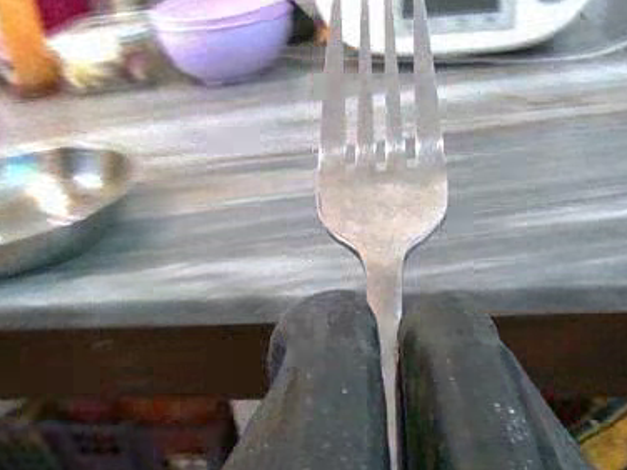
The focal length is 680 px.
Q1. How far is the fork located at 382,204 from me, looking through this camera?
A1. about 123 mm

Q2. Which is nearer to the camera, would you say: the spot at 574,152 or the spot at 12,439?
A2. the spot at 574,152

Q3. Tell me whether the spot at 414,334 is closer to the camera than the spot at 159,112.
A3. yes

